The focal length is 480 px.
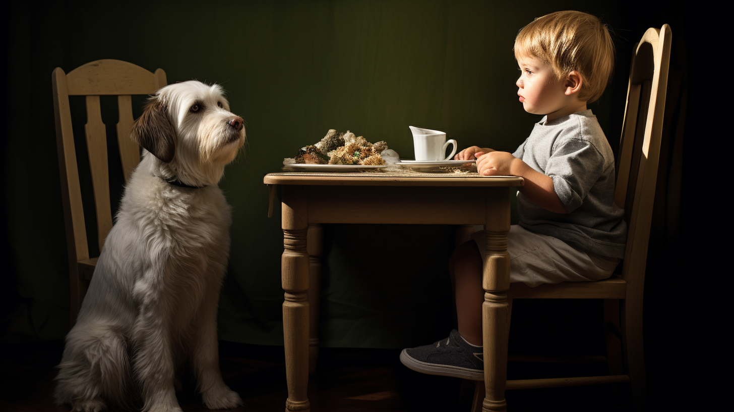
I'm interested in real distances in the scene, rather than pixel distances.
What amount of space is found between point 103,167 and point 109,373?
807 mm

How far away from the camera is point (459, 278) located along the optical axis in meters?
1.33

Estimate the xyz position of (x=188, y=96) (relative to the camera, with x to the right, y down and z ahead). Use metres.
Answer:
(-0.49, -0.30, 1.32)

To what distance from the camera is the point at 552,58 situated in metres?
1.36

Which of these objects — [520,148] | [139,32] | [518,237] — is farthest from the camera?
[139,32]

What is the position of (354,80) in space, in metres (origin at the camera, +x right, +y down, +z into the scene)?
(-0.05, -0.51, 1.93)

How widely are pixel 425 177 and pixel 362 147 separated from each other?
47 cm

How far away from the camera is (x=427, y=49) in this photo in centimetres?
189

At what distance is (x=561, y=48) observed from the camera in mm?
1345

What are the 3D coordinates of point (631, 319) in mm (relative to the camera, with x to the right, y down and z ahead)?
(709, 305, 1283)

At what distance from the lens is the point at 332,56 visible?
75.7 inches

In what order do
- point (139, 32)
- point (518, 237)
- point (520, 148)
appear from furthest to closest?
point (139, 32), point (520, 148), point (518, 237)

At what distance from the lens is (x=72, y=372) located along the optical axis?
4.48ft

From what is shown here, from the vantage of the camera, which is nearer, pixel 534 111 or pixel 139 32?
pixel 534 111

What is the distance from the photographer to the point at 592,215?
4.37ft

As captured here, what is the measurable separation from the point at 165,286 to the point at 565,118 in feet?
4.08

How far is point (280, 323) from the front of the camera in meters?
2.02

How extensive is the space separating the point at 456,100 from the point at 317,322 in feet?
3.37

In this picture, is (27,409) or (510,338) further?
(510,338)

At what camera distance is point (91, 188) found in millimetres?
2004

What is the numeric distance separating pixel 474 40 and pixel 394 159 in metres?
0.63

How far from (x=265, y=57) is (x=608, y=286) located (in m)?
1.49
